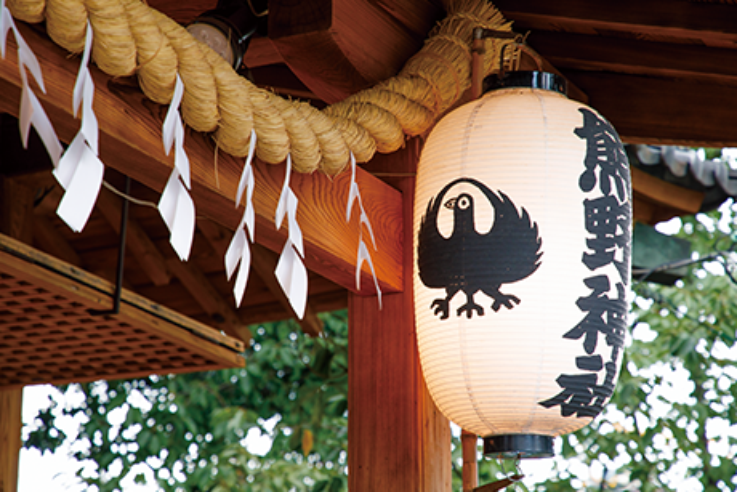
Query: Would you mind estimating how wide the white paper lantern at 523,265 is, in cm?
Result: 42 centimetres
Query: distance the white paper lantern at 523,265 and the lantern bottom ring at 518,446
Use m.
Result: 0.37 metres
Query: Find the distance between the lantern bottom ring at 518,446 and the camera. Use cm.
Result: 260 centimetres
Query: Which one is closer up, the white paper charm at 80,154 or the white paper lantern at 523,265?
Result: The white paper charm
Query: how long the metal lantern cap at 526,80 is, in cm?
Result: 17 centimetres
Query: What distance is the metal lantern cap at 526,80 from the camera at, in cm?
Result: 272 centimetres
